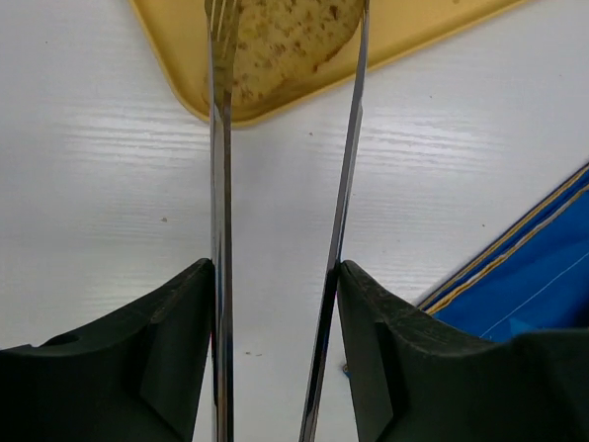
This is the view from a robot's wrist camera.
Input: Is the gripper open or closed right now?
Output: It is open.
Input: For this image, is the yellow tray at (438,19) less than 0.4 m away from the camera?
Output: Yes.
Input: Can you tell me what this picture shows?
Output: A gripper with black fingers, a fork and another thin metal utensil are seen over a white table, with a browned, flat round food item on a yellow tray and a blue cloth-like item with tan trim off to the right.
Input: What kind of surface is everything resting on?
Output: A smooth white tabletop.
